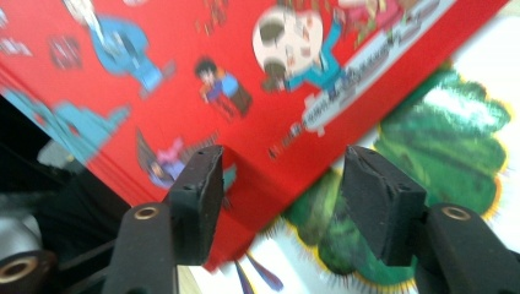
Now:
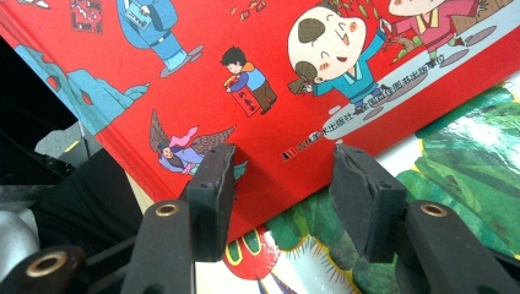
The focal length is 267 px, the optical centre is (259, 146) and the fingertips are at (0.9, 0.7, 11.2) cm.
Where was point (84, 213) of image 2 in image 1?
[85, 217]
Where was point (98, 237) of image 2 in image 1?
[99, 238]
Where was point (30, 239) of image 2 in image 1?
[32, 241]
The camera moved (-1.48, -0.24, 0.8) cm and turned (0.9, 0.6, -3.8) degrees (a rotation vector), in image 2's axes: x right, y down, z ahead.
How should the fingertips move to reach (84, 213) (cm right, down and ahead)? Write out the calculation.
Same point in image 1: (85, 217)
Lens distortion: small
Corrected for the turn = (85, 217) rotated by (-0.9, -0.6, 3.8) degrees = (76, 210)
Parallax in x = 76 - 84 = -8 px, too small to triangulate
Estimated depth ~ 26.8 cm
Right of the camera ~ -17.8 cm
Down from the camera ~ 6.8 cm
From the fingertips = (right, down, depth) - fingertips = (-17.8, 6.8, 26.8) - (0.9, 0.7, 11.2) = (-18.7, 6.1, 15.6) cm
If I closed now, would that point be between the fingertips? no
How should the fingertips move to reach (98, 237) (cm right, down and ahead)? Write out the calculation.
Same point in image 1: (99, 238)
Lens distortion: small
Corrected for the turn = (99, 238) rotated by (-0.9, -0.6, 3.8) degrees = (88, 232)
Parallax in x = 88 - 98 = -10 px
Pixels from centre = 88 - 259 = -171 px
Depth = (focal length * move right - pixels from centre * move ahead) / parallax = (267 * (-1.48) - (-171) * 0.8) / (-10) = (-395.16 - (-136.8)) / (-10) = -258.36 / (-10) = 25.8 cm
Right of the camera = (x - centre x) * depth / focal length = (98 - 259) * 25.8 / 267 = -15.6 cm
Down from the camera = (y - centre y) * depth / focal length = (237 - 146) * 25.8 / 267 = 8.8 cm
From the fingertips = (right, down, depth) - fingertips = (-15.6, 8.8, 25.8) - (0.9, 0.7, 11.2) = (-16.5, 8.1, 14.6) cm
If I closed now, would that point be between the fingertips? no
